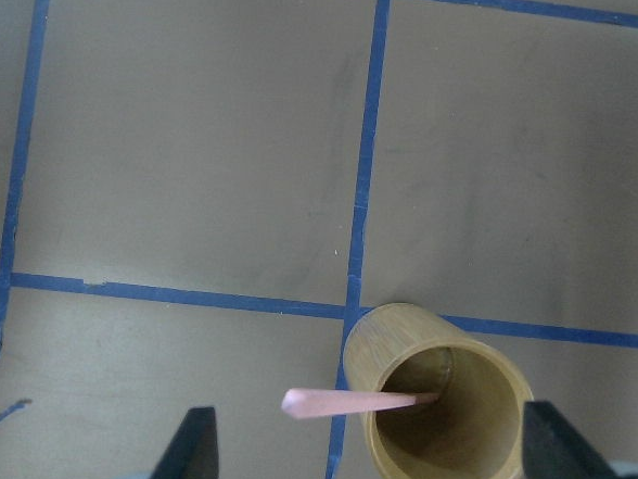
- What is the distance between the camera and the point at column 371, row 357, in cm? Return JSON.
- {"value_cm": 26.6}
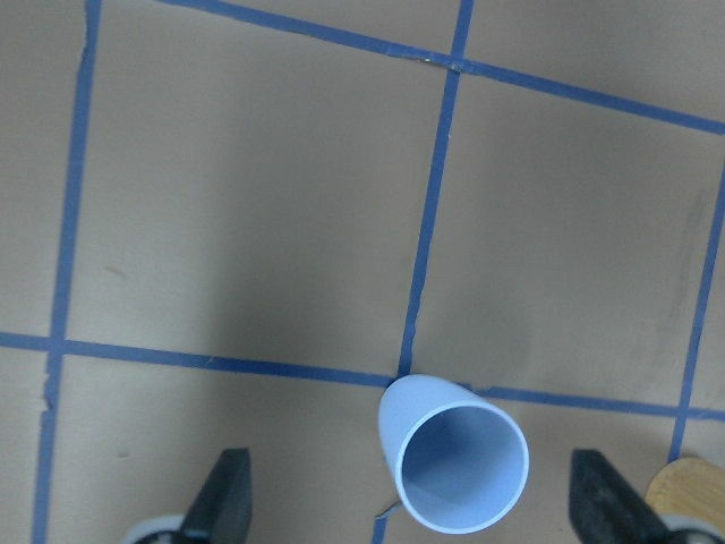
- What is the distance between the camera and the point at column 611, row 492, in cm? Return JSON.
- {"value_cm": 12.1}
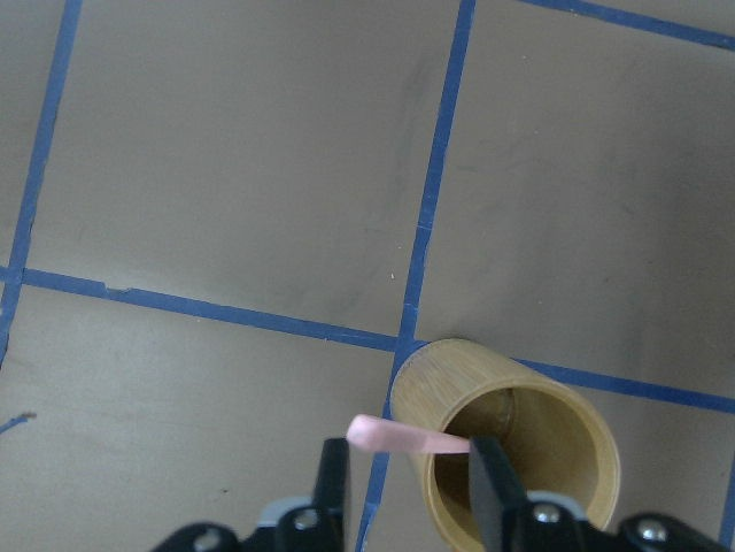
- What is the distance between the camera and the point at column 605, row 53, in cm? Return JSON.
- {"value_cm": 34.6}
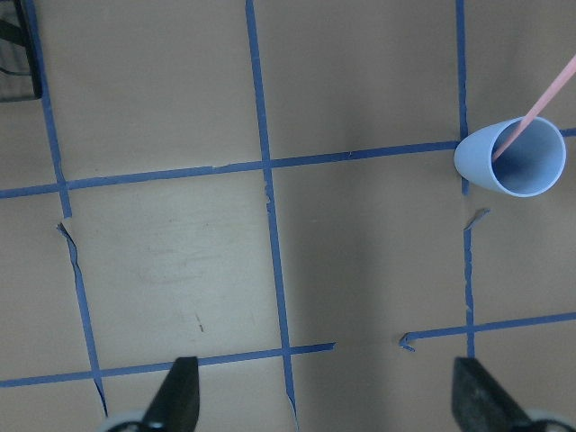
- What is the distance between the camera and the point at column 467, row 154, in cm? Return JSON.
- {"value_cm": 45.8}
